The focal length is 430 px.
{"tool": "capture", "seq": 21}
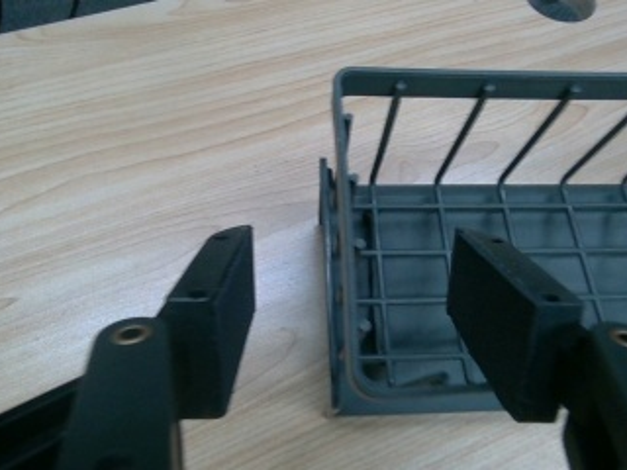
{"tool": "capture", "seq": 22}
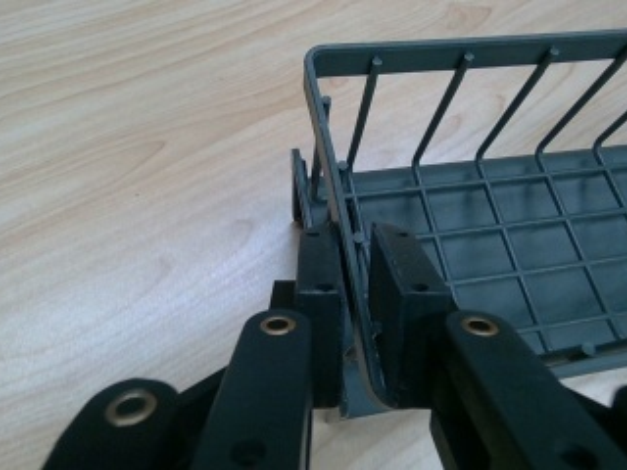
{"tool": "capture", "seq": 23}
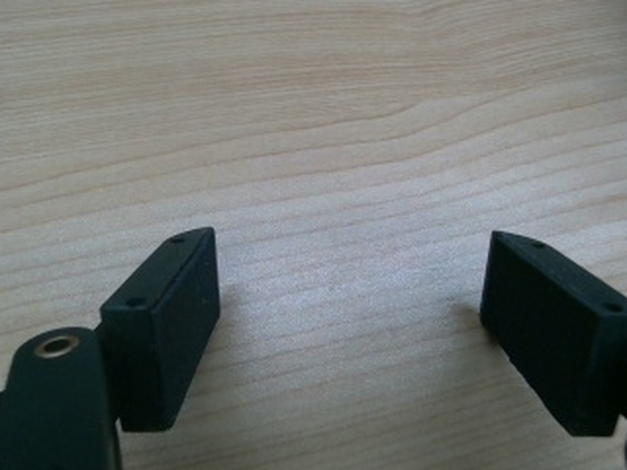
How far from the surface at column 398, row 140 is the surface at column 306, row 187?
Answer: approx. 3.5 cm
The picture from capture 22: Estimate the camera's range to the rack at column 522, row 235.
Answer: approx. 20.0 cm
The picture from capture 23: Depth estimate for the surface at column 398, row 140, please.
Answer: approx. 13.9 cm
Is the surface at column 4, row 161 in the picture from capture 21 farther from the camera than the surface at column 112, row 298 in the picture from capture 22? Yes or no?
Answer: yes
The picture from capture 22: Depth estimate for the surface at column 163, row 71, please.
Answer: approx. 24.3 cm
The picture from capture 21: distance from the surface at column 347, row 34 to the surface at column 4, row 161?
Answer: approx. 21.6 cm
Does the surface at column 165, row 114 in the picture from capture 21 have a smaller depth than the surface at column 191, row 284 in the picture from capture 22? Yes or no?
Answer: no
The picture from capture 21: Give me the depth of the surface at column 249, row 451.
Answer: approx. 17.6 cm
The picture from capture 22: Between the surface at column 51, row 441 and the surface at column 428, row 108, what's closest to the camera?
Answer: the surface at column 51, row 441
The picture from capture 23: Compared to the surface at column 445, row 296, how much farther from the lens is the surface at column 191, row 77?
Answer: approx. 3.7 cm
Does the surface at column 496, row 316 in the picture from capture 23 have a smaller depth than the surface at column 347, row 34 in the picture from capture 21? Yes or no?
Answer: yes
